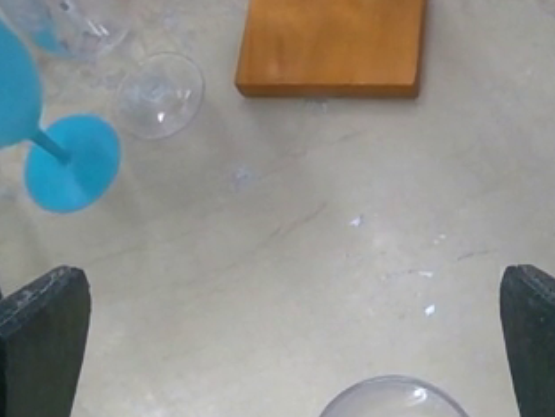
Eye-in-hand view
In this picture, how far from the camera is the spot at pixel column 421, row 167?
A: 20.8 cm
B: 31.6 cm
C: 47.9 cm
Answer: C
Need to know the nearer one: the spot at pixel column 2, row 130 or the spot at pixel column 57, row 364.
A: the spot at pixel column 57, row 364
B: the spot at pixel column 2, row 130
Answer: A
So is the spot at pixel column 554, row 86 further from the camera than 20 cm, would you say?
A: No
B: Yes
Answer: B
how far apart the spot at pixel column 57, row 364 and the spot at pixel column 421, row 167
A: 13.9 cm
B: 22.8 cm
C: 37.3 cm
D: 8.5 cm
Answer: C
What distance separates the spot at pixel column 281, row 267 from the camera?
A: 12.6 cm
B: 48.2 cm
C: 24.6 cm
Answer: B
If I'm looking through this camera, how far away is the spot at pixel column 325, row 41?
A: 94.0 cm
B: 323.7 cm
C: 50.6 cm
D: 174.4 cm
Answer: C
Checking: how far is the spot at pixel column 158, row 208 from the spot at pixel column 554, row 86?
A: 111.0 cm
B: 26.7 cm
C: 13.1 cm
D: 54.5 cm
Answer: B
